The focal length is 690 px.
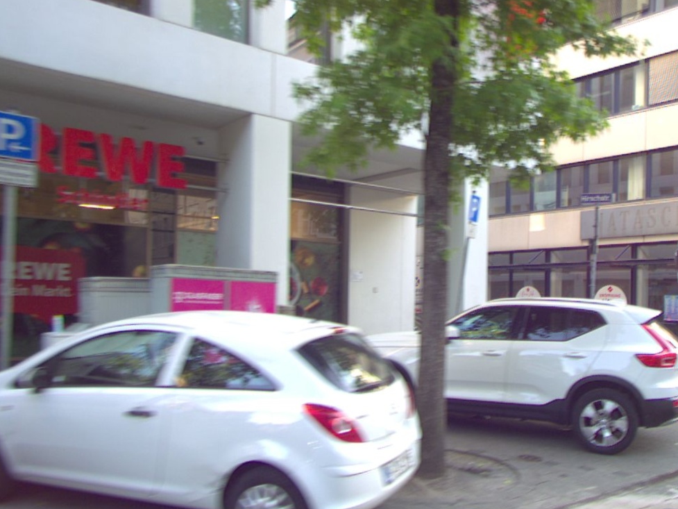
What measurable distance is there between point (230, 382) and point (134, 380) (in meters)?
1.01

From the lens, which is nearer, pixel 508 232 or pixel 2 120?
pixel 2 120

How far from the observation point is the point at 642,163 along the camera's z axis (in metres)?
23.8

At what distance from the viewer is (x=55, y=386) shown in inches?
201

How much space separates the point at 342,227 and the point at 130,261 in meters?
4.44

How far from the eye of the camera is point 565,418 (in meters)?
7.58

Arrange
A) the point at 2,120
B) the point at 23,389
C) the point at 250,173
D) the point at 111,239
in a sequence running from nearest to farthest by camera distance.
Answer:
the point at 23,389 → the point at 2,120 → the point at 250,173 → the point at 111,239

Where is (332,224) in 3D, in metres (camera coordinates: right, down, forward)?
(-0.11, -0.59, 14.82)

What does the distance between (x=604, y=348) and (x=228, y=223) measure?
5.22 meters

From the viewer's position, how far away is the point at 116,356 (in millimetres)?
6312

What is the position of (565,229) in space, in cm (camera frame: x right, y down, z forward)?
(854, -90, 2547)

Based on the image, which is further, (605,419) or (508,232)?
(508,232)

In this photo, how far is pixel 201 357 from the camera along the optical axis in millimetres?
5025

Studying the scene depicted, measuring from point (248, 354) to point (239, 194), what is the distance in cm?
522

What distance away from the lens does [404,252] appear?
50.2ft

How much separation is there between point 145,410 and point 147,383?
0.59ft

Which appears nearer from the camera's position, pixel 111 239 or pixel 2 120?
pixel 2 120

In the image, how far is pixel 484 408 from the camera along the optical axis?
7.93m

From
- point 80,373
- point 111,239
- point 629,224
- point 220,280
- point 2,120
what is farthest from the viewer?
point 629,224

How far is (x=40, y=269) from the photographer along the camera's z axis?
36.7 ft

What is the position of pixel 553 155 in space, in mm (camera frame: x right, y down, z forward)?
(2168, -965, 6881)

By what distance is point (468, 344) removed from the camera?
808 cm

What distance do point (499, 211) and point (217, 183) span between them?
797 inches
